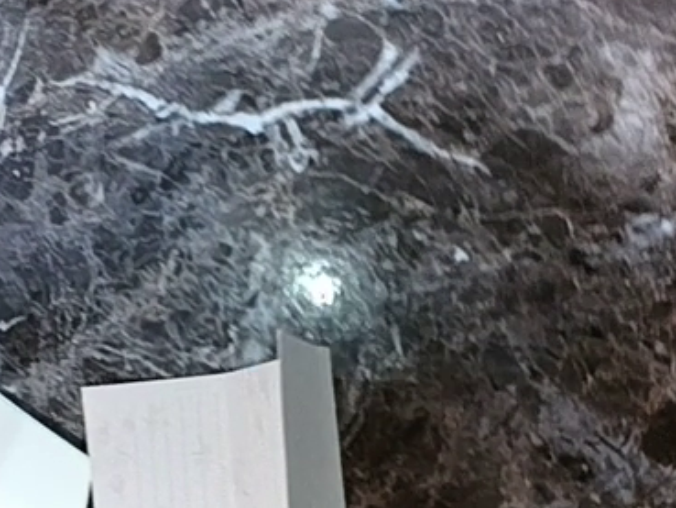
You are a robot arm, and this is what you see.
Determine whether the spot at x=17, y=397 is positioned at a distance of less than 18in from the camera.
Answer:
yep
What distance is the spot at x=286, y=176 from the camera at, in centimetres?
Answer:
~21.5cm
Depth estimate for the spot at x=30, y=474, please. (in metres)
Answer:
~0.251m
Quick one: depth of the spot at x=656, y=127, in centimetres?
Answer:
~16.1cm
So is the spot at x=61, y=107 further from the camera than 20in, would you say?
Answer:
nope
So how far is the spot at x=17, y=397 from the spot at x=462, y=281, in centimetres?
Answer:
~21.8cm
